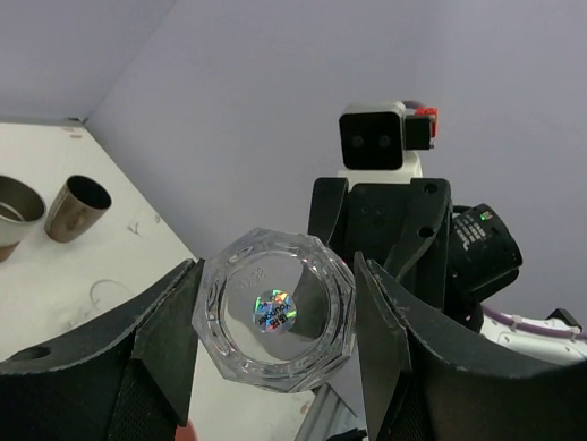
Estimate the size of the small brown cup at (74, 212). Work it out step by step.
Real size ≈ 9.8 cm
Edges: (56, 240), (95, 182)
Size in pixels = √((95 − 56)² + (240 − 182)²) = 70 px
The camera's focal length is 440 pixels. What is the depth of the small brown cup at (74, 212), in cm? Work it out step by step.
Distance = focal length × real size / size in pixels = 440 × 9.8 / 70 = 61.6 cm
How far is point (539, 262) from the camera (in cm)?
73.4
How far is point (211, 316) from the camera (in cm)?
12.7
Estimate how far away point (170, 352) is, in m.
0.111
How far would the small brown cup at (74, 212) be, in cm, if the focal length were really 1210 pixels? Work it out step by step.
Distance = focal length × real size / size in pixels = 1210 × 9.8 / 70 = 169.4 cm
